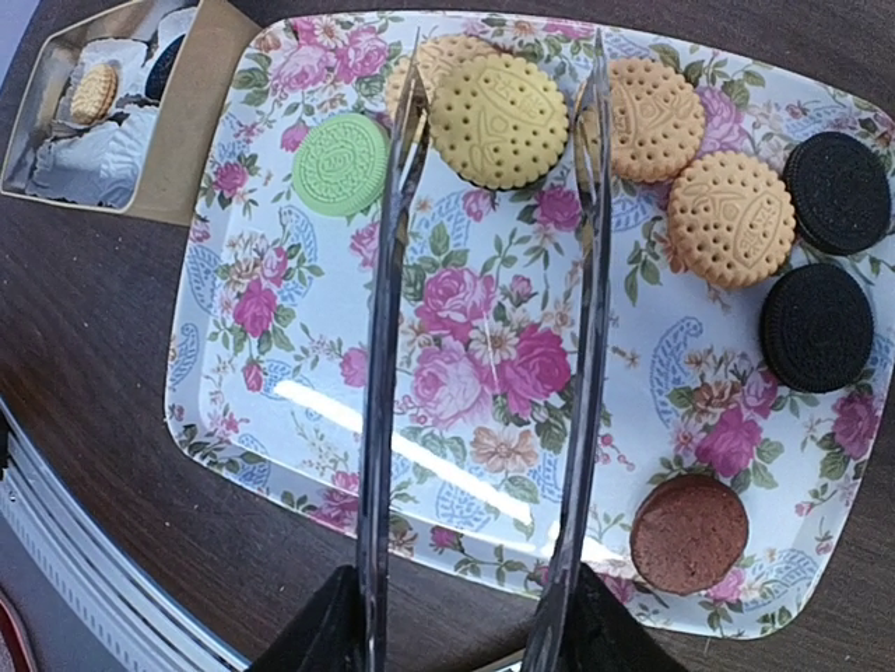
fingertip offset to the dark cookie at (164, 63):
Left: 16.5 centimetres, up: 14.4 centimetres, forward: 18.2 centimetres
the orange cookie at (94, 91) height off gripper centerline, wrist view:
Up: 14.4 centimetres
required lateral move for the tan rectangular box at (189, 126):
Left
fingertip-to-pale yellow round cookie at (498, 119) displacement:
Right: 1.3 centimetres, up: 9.3 centimetres, forward: 10.5 centimetres
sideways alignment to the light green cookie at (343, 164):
Left: 4.7 centimetres
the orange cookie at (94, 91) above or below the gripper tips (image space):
Above
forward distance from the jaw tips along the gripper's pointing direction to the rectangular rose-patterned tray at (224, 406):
11.3 centimetres
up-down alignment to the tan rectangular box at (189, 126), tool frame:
Up: 10.1 centimetres
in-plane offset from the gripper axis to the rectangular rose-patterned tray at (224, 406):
Left: 11.2 centimetres, down: 2.8 centimetres
